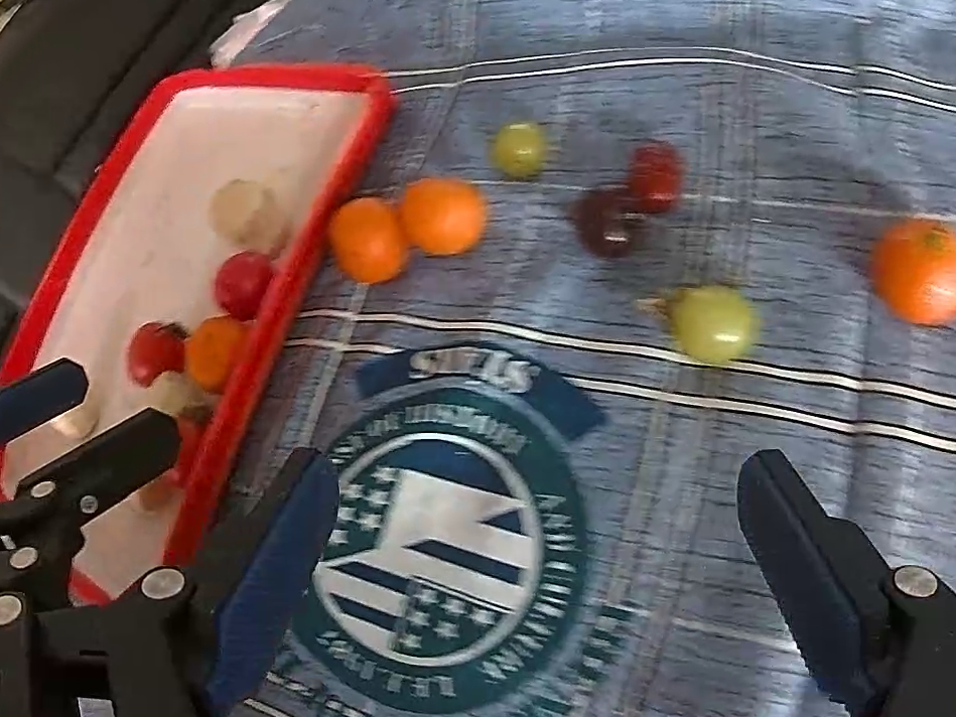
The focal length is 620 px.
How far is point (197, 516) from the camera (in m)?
0.215
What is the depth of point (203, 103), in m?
0.365
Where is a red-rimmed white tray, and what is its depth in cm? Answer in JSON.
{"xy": [140, 255], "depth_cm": 32.4}
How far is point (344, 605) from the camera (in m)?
0.196
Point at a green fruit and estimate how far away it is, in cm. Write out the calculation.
Position in the image: (710, 322)
Opposite edges: (670, 330), (757, 320)
Apparent size = sqrt((757 - 670)^2 + (330 - 320)^2) = 88 px
Physical size ≈ 2.9 cm
Distance = focal length * physical size / apparent size = 620 * 2.9 / 88 = 20.4 cm
